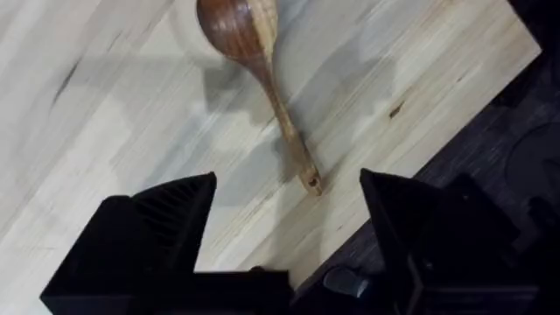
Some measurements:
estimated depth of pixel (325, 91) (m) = 0.33
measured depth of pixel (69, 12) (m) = 0.28
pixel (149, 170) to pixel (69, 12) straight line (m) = 0.16
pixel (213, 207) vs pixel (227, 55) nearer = pixel (227, 55)
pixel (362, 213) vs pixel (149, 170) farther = pixel (362, 213)
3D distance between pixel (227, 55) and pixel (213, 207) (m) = 0.17
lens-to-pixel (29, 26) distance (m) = 0.28
